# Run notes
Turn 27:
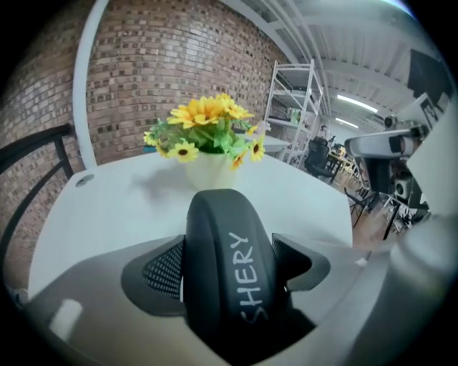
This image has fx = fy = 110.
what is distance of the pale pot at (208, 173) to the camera about 19.3 centimeters
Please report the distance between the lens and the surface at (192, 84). about 73.4 centimeters
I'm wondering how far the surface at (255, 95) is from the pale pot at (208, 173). about 163.1 centimeters
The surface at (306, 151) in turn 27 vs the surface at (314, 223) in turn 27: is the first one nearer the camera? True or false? false
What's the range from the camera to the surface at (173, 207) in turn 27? about 16.5 centimeters
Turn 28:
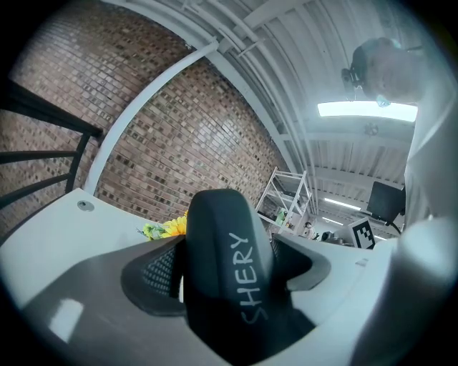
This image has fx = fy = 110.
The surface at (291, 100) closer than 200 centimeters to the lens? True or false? true
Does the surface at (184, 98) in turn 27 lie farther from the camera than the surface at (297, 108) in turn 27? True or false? false
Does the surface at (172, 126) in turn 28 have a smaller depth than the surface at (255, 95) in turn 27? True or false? true
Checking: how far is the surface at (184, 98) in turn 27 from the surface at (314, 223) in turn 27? about 115.7 centimeters
